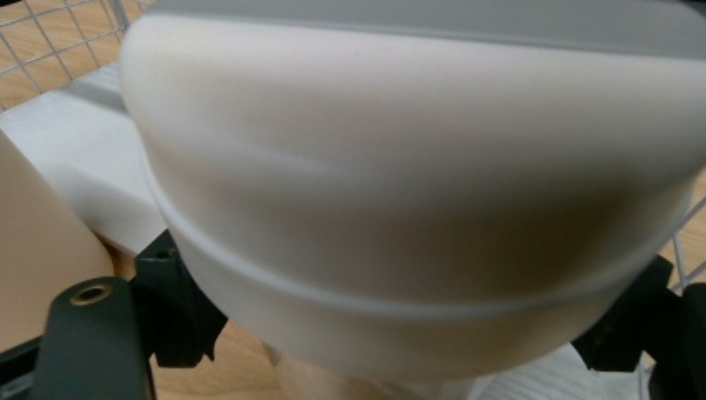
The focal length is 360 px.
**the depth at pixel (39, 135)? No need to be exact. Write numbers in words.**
two hundred thirty-four millimetres

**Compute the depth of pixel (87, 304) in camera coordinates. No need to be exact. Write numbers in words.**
sixty-three millimetres

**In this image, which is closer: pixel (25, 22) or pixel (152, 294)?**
pixel (152, 294)

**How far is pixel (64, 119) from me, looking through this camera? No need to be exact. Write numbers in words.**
two hundred forty-nine millimetres

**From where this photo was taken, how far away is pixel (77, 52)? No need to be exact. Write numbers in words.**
three hundred fifty millimetres

